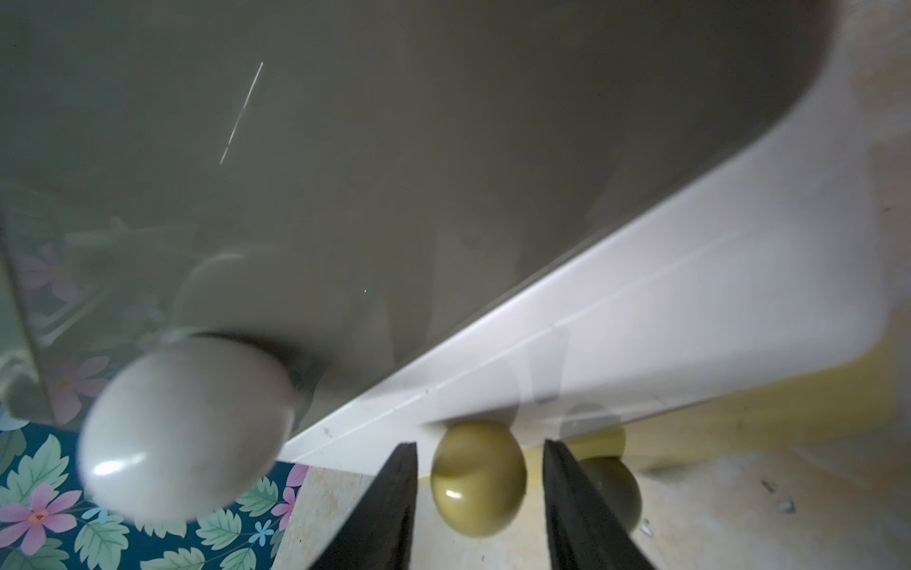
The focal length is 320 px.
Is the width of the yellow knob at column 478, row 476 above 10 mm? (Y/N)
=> Y.
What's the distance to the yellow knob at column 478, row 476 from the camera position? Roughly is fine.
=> The yellow knob at column 478, row 476 sits about 8 cm away.
